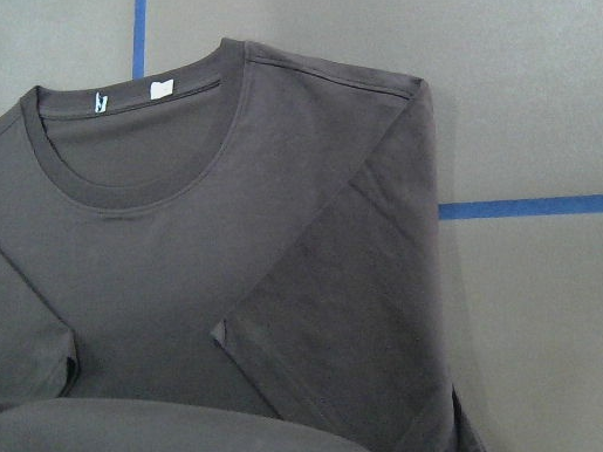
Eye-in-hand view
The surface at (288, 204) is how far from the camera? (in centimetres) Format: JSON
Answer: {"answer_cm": 35.8}
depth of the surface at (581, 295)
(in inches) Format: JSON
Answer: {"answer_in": 11.6}
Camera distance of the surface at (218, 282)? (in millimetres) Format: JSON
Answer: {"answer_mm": 370}
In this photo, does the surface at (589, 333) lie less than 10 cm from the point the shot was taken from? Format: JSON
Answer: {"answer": false}
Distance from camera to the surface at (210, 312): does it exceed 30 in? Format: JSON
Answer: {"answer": false}
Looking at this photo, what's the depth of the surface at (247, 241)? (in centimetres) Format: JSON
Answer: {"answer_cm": 36.5}
